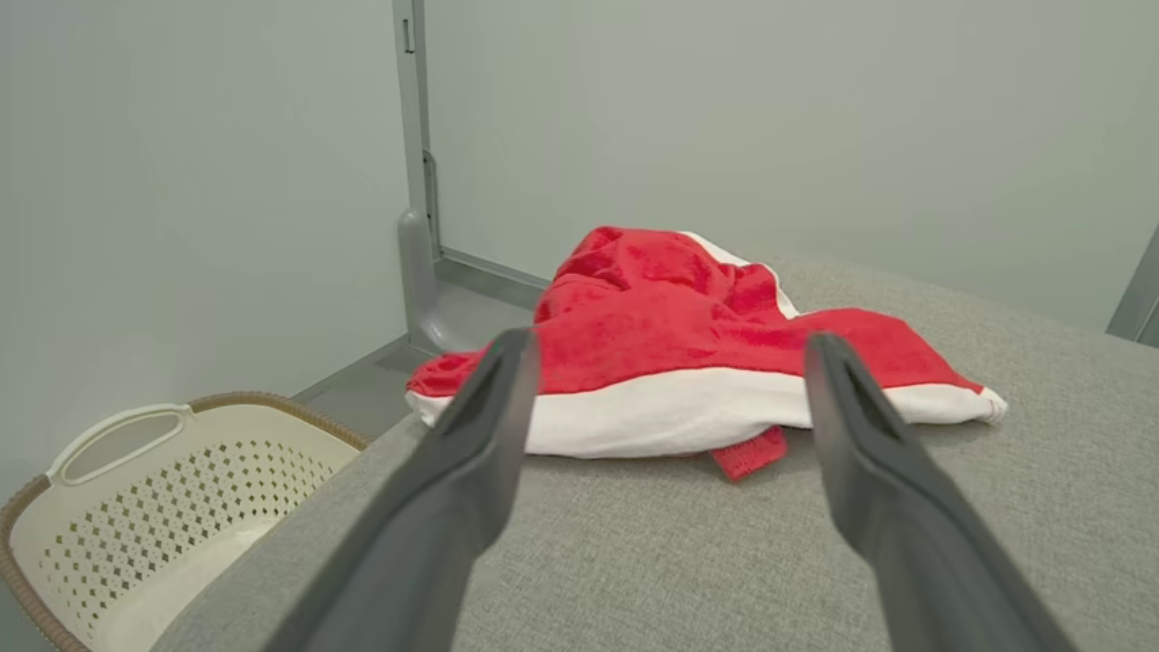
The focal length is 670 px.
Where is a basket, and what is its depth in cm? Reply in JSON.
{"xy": [149, 514], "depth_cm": 60.0}
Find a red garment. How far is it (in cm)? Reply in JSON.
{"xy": [693, 351], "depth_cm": 30.3}
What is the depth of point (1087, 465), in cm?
32.1
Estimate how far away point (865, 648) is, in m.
0.235
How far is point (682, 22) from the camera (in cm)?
81.7
